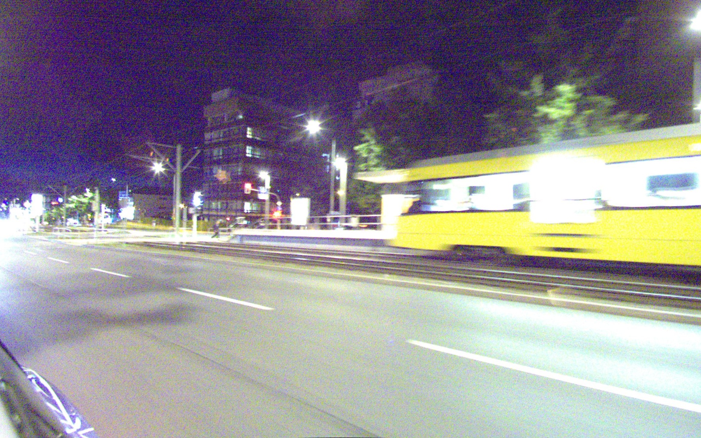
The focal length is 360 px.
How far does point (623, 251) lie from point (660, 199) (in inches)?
58.6

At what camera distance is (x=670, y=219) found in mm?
8653

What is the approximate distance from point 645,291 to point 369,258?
9469mm

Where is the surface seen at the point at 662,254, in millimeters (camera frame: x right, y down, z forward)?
(7618, 862, 8748)

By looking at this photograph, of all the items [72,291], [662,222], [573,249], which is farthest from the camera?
[573,249]

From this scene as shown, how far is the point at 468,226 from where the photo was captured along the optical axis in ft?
39.6

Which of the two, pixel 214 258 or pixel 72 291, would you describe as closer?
pixel 72 291

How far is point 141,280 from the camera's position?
9436 millimetres

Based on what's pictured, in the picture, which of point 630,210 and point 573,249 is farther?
point 573,249

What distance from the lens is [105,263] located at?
13.4m

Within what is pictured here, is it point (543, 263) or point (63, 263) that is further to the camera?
point (63, 263)

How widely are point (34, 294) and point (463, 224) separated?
11.6 m

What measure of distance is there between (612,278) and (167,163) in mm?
26748

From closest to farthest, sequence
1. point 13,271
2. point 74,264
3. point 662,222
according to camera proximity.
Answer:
point 662,222, point 13,271, point 74,264

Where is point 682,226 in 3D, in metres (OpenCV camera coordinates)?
(7.88, 0.21, 8.50)

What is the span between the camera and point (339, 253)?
1691 centimetres

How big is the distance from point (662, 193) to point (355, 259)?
9886 millimetres

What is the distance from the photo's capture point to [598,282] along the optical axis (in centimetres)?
833

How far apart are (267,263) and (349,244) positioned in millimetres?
7784

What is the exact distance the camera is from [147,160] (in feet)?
83.7

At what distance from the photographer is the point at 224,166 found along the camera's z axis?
79.1 m

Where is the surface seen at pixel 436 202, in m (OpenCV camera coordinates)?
(3.25, -0.52, 12.95)

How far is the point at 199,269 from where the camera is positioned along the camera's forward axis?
11.4 m
